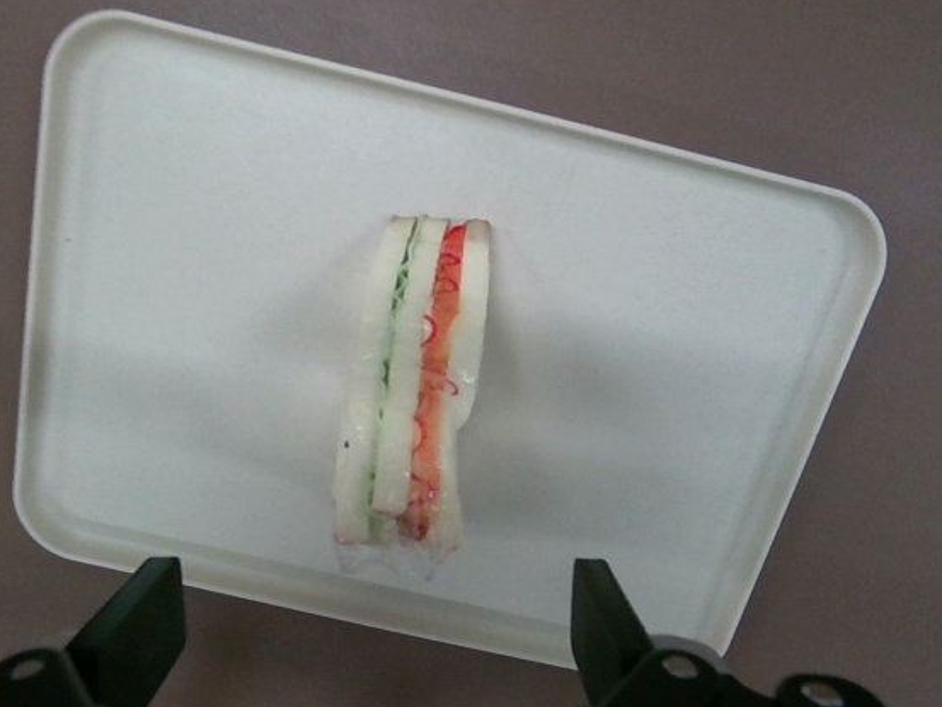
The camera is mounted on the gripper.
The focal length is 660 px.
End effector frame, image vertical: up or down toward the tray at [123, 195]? Up
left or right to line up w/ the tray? Left
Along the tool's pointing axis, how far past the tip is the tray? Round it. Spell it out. Sixteen centimetres
